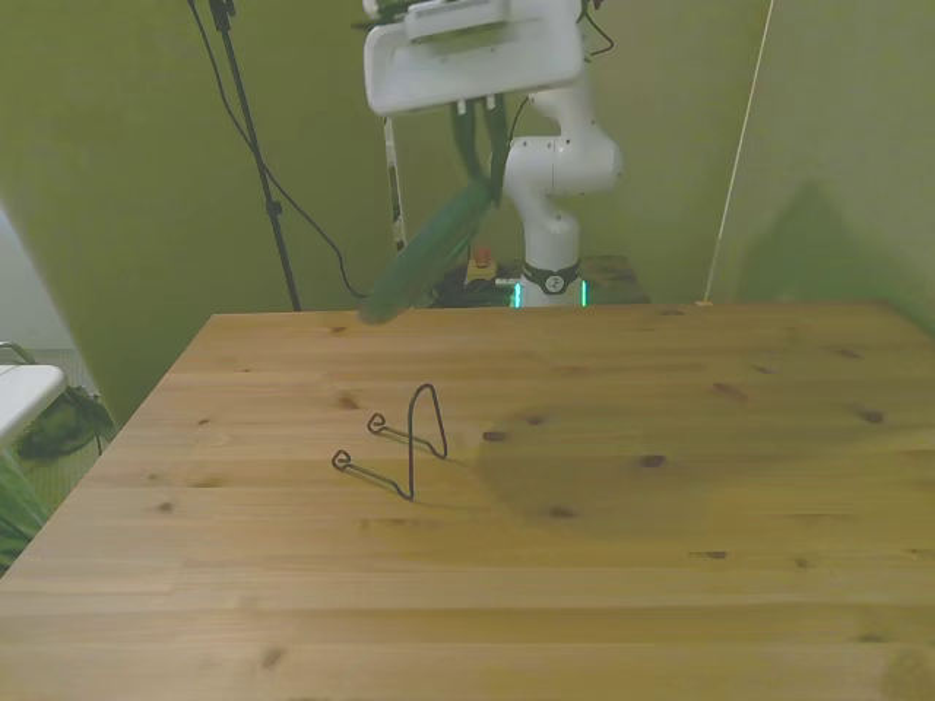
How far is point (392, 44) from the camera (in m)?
0.521
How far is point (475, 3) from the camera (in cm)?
49.0
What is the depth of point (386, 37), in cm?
51.6
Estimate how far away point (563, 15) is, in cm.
48.9
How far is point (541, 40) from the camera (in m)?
0.496
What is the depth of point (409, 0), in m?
0.492
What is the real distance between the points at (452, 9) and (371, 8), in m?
0.071
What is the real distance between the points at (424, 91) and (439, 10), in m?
0.067
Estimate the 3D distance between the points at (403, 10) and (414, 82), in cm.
5.8
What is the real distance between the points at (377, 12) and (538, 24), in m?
0.141
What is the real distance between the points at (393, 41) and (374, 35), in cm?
1.8
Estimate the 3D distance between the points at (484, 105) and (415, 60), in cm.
7.4
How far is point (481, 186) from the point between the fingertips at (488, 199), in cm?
1.7
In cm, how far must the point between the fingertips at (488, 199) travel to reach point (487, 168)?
3.0
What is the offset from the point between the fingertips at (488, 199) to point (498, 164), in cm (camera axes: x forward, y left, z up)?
-1.4, -0.9, 2.9
